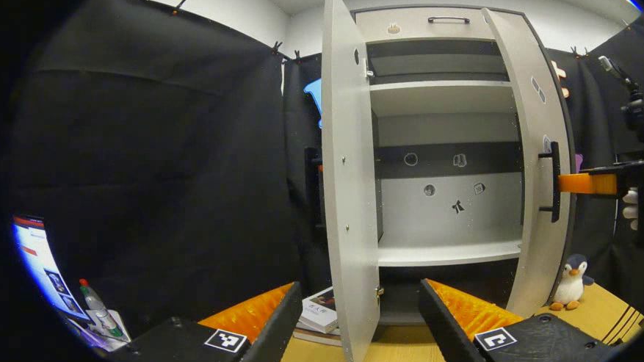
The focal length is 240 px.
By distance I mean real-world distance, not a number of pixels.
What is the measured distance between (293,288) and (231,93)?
0.893 m

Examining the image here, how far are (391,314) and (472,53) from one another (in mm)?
812

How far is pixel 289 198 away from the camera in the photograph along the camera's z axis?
3.751ft

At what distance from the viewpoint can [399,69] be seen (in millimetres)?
610

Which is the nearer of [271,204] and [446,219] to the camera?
[446,219]

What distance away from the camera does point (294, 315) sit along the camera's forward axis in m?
0.127

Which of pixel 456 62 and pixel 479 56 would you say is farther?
pixel 456 62

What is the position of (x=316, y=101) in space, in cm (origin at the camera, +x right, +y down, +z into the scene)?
(-3.6, -42.5, 107.8)

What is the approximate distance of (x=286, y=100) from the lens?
1.089m

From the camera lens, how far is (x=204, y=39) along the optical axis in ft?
2.188

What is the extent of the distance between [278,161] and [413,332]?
0.921m

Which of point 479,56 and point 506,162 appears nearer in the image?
point 479,56

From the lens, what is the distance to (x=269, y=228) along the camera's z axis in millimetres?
988

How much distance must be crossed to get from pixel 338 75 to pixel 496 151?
609 millimetres

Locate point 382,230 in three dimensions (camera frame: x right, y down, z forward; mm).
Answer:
(181, 175, 699)

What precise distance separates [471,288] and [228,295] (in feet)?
2.840

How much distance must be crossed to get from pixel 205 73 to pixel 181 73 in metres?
0.103

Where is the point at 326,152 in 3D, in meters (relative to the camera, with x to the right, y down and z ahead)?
(0.004, -0.035, 0.256)

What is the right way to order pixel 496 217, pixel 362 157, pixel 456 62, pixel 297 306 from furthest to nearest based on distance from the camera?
pixel 496 217 > pixel 456 62 > pixel 362 157 > pixel 297 306

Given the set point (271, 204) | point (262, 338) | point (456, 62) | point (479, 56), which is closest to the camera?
point (262, 338)

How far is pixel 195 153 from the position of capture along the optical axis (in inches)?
28.85

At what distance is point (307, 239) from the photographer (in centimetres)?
115.8

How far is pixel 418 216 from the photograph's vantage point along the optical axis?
2.246 ft
